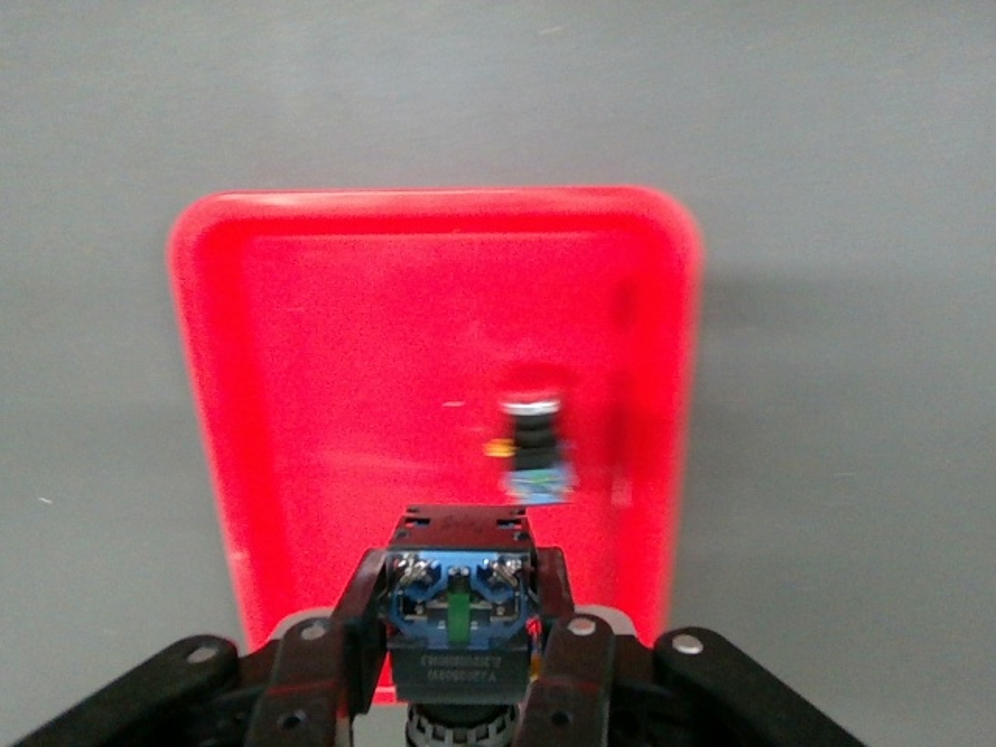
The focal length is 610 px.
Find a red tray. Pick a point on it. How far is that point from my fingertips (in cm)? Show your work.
Where the fingertips would meet: pixel (464, 608), depth ≈ 16.4 cm
Red tray: pixel (361, 327), depth ≈ 34.3 cm
Forward = object depth - fingertip depth = 34.3 - 16.4 = 17.9 cm
Right of the fingertips ≈ -7.0 cm
Down from the fingertips ≈ -9.2 cm
Straight-line distance = sqrt(forward^2 + right^2 + down^2) = sqrt(17.9^2 + (-7.0)^2 + (-9.2)^2) = 21.3 cm
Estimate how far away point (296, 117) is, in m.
0.305
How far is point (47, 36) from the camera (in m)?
0.295
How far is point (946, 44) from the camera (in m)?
0.289
